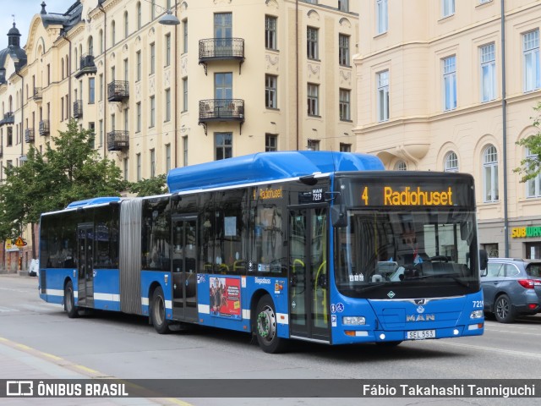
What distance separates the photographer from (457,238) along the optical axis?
46.7ft

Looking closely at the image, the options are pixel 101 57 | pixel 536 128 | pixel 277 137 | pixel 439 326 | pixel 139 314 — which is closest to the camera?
pixel 439 326

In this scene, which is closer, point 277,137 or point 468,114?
point 468,114

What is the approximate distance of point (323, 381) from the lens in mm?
11961

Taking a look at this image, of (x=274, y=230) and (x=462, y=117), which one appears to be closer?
(x=274, y=230)

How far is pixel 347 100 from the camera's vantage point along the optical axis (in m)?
55.8

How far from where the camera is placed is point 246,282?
1606 cm

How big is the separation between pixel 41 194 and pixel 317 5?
66.9 ft

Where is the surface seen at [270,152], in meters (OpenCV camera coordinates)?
(0.01, -0.85, 16.28)

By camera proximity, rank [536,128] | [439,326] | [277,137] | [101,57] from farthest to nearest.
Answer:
[101,57], [277,137], [536,128], [439,326]

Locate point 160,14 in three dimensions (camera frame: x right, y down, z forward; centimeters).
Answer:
(-616, -1050, 5397)

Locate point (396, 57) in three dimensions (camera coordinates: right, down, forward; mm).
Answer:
(4937, -5664, 37750)

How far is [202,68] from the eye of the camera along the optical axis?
5012 centimetres

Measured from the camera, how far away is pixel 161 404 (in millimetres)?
9836

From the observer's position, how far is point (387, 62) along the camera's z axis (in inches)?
1511

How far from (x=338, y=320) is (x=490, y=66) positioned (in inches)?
893

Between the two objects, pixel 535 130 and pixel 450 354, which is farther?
pixel 535 130

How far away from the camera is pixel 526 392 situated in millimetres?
10656

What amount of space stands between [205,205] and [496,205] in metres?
18.4

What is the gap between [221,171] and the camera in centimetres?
1758

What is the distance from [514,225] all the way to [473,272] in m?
19.3

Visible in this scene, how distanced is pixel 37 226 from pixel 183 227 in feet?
208

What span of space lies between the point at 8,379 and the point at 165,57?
1714 inches
